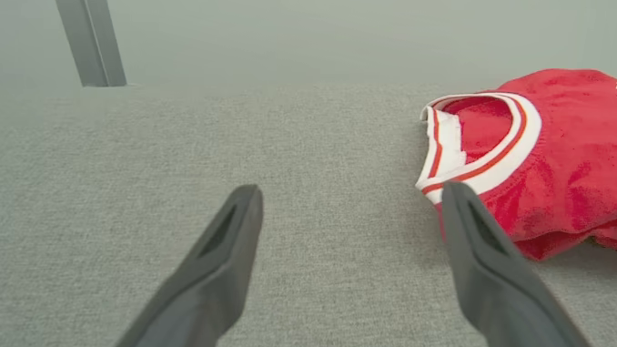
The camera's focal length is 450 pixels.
Operator: Could you tell me how far apart the spot at pixel <98, 335> and the spot at pixel <561, 87> really are?
Robot: Roughly 30.7 cm
Operator: Does the spot at pixel <561, 87> lie farther from the camera than the spot at pixel <462, 168>? (yes/no)
Robot: Yes
Operator: Camera-to-spot at pixel <46, 26> range?
Robot: Roughly 71.6 cm
Operator: How distant is the spot at pixel <462, 168> from the spot at pixel <130, 297>?
Robot: Roughly 18.1 cm
Operator: Give me the range from the camera to the spot at pixel <566, 259>.
Robot: Roughly 23.7 cm
